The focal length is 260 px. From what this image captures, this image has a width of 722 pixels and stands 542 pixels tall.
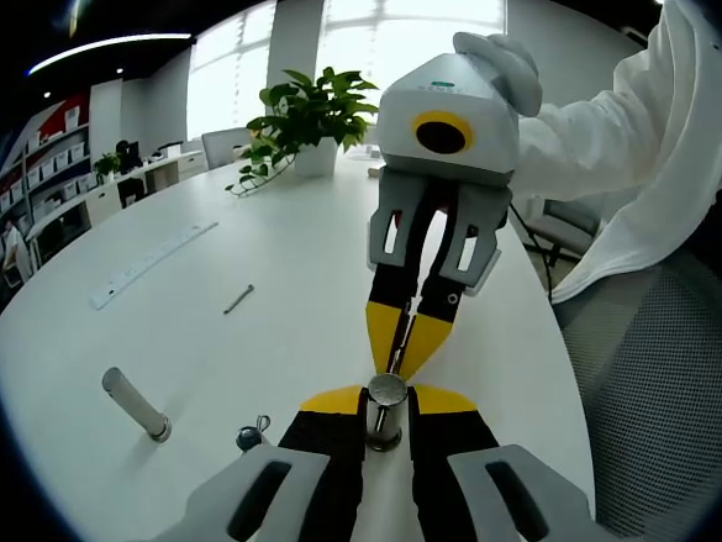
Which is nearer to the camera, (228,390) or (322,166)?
(228,390)

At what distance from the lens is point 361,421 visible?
0.269 feet

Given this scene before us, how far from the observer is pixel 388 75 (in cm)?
189.4

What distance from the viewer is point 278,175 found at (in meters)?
0.802

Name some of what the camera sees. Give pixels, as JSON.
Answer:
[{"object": "upright metal pin", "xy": [385, 414]}]

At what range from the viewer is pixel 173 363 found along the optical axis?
0.185 m

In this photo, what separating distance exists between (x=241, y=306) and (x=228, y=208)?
1.225ft

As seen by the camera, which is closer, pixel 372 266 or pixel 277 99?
pixel 372 266

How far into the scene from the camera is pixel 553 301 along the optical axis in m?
0.270

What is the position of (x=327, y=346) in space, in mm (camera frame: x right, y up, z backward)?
(-30, -65, -220)

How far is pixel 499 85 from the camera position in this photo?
0.086 m

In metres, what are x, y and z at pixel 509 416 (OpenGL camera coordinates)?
(0.111, -0.113, -0.154)

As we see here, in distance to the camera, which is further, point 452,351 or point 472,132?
point 452,351

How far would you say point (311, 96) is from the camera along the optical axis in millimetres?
663

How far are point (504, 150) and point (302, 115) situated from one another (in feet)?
2.364

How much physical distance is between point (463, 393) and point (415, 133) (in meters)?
0.183

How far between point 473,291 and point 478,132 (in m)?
0.085

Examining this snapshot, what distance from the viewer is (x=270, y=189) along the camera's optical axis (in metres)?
0.658
